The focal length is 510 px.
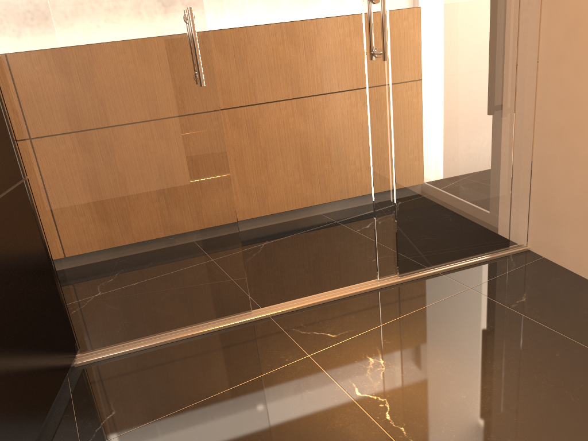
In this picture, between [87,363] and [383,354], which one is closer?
[383,354]

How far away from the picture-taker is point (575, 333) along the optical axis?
228cm

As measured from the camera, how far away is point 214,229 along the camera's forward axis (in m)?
2.49

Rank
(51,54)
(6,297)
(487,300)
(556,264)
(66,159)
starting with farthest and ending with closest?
(556,264)
(487,300)
(66,159)
(51,54)
(6,297)

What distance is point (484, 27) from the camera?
2553 mm

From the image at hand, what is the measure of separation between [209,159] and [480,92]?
1455 mm

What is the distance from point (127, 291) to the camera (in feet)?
8.07

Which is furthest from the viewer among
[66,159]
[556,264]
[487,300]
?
[556,264]

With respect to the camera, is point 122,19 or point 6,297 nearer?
point 6,297

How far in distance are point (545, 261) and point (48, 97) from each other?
2704mm

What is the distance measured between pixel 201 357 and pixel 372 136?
1.38 meters

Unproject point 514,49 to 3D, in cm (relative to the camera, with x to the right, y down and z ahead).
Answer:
(115, -89, 264)

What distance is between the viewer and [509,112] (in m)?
2.75

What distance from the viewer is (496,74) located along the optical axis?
266cm

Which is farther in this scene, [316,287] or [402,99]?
[316,287]

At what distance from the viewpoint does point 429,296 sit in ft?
8.89

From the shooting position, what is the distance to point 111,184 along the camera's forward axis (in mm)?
2282

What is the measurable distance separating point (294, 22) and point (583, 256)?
91.0 inches

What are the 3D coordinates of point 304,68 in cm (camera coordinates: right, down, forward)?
(7, -108, 360)

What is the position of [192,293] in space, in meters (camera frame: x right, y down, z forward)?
(-0.51, 0.37, 2.56)

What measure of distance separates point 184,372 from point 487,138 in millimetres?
1974

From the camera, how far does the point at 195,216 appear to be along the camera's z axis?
8.02 feet

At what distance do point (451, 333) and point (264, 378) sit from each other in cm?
90
